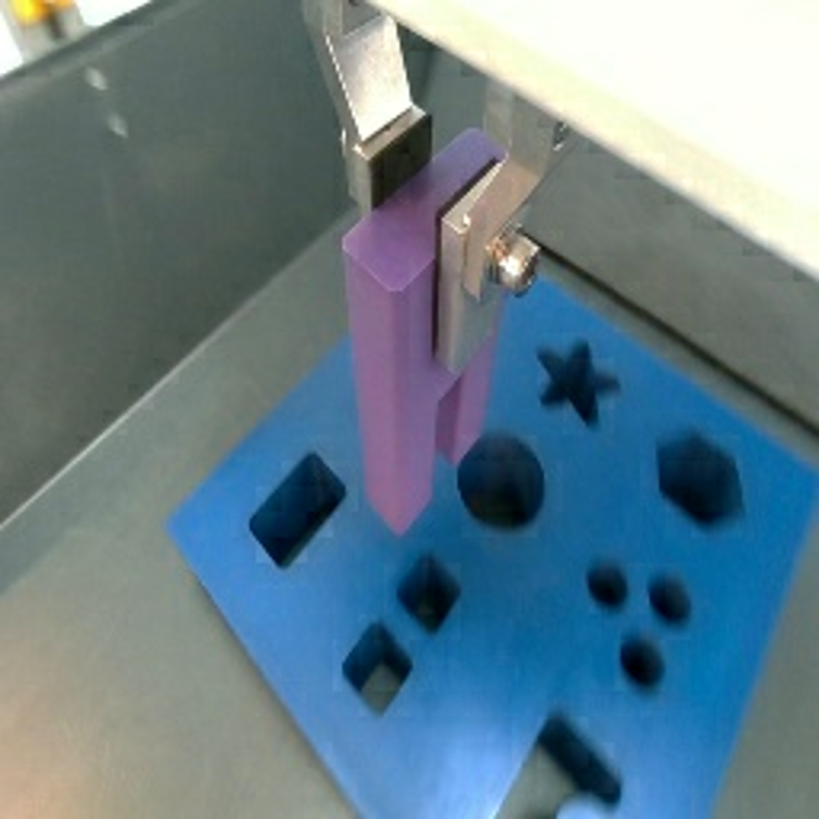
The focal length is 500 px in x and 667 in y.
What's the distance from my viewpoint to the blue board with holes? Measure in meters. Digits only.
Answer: 0.232
